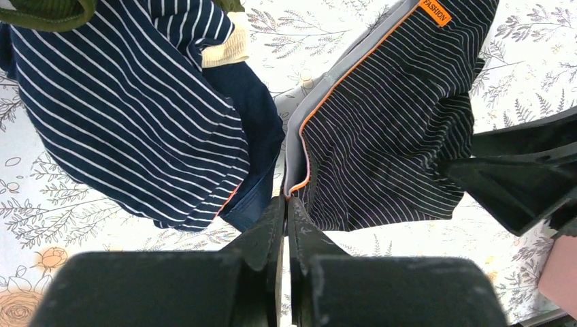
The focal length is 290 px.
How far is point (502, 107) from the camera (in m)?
0.327
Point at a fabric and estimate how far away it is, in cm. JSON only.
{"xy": [389, 126], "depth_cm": 25.8}
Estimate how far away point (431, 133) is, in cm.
25.2
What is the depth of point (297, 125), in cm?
24.5
